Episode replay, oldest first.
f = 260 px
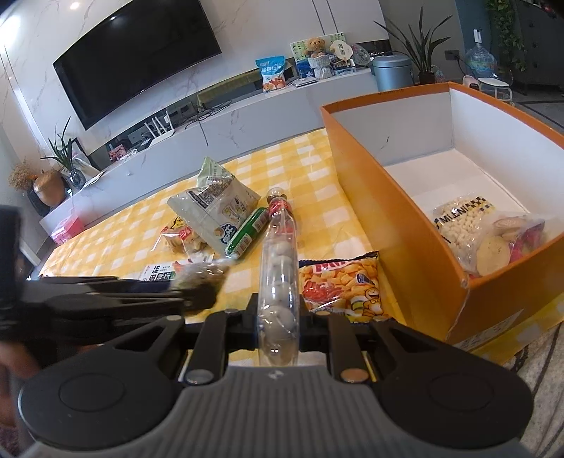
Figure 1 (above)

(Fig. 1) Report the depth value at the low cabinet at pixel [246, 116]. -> 153.5 cm.
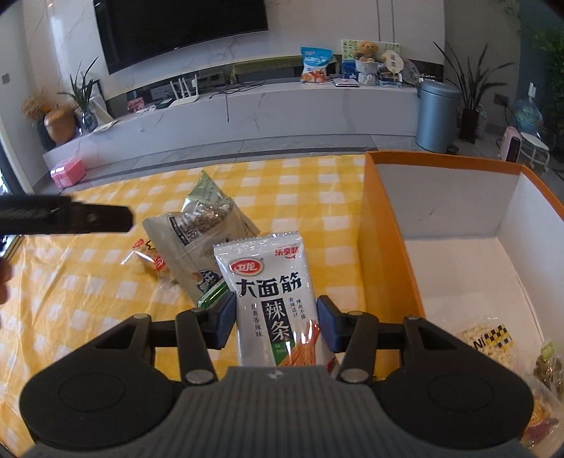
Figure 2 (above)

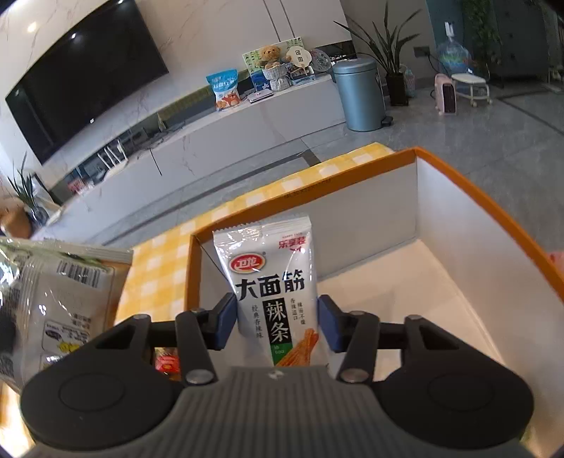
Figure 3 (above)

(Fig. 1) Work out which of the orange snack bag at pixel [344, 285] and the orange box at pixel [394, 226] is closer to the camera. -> The orange box.
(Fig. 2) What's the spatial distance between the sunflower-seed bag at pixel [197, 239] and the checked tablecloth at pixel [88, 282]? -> 20.4 cm.
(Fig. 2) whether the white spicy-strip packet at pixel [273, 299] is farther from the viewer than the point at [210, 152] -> Nope.
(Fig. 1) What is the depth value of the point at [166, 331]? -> 7.6 cm.
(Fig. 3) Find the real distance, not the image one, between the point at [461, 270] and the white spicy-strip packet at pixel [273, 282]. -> 17.7 cm.
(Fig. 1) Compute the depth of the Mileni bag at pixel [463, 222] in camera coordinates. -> 21.7 cm.
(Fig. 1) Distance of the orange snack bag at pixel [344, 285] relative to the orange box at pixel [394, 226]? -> 6.4 cm.
